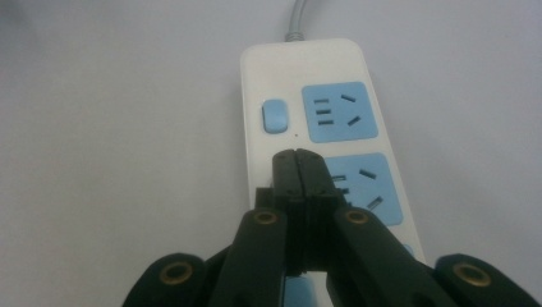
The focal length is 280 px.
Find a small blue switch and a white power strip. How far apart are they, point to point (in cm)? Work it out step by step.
Small blue switch: at (274, 109), depth ~ 14.2 cm
White power strip: at (311, 102), depth ~ 14.5 cm
Offset in the image plane ~ 2.0 cm
Depth offset = 14.5 - 14.2 = 0.3 cm
Straight-line distance = sqrt(offset in the image plane**2 + depth offset**2) = sqrt(2.0**2 + 0.3**2) = 2.0 cm
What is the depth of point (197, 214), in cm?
15.2
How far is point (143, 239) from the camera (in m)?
0.146
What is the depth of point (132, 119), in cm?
17.6
